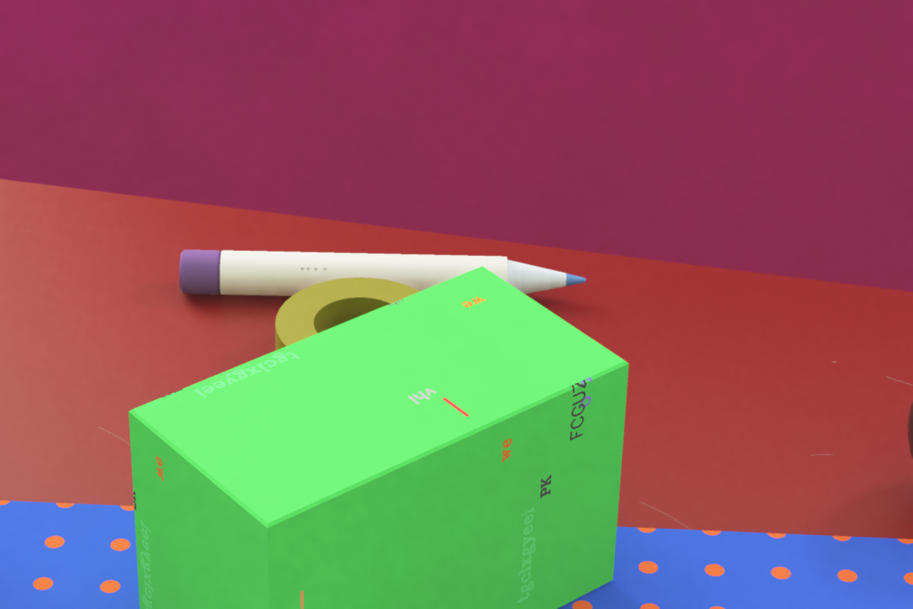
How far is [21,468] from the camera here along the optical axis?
0.824 meters

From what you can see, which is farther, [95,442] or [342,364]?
[95,442]

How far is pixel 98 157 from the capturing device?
1.245 m

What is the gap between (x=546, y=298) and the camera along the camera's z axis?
3.016 ft

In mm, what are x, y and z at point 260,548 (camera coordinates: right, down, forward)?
(-52, 65, 671)

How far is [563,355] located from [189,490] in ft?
0.388

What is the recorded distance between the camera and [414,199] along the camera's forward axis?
1.222m

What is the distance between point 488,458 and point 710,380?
18.5 centimetres

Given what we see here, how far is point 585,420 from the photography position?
733 millimetres

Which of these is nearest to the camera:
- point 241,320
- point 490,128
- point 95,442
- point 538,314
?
point 538,314

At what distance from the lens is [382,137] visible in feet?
3.962

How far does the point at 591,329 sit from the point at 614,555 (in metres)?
0.147

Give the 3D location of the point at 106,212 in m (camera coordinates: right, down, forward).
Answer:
(-0.134, -0.035, 0.963)

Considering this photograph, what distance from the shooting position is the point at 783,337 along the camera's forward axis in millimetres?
901

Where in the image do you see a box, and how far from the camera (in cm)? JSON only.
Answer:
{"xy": [389, 465], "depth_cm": 68.8}

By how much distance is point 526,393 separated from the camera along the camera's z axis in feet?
2.358

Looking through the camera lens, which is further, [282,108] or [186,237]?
[282,108]

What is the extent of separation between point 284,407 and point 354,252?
0.783 feet
